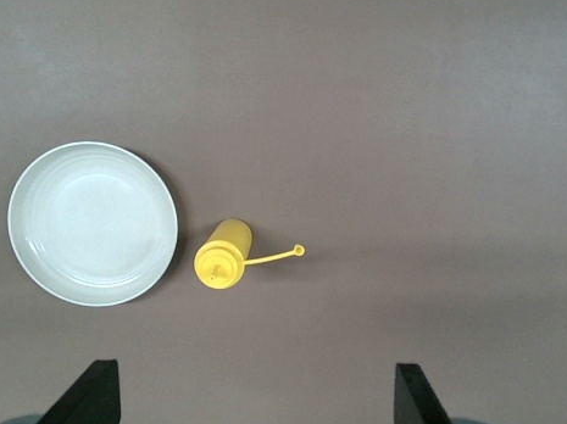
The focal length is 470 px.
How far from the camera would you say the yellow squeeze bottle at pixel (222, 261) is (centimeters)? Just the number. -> 43.6
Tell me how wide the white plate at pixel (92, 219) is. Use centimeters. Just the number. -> 19.8
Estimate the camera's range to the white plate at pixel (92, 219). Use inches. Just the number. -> 22.6
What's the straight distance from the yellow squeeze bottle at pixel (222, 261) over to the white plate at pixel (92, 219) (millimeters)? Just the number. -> 229
